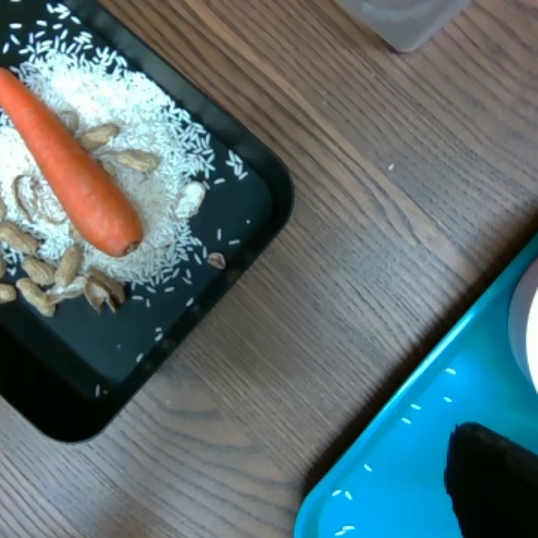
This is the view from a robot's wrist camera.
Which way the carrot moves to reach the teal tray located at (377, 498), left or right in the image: right.
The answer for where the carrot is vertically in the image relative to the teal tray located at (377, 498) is up.
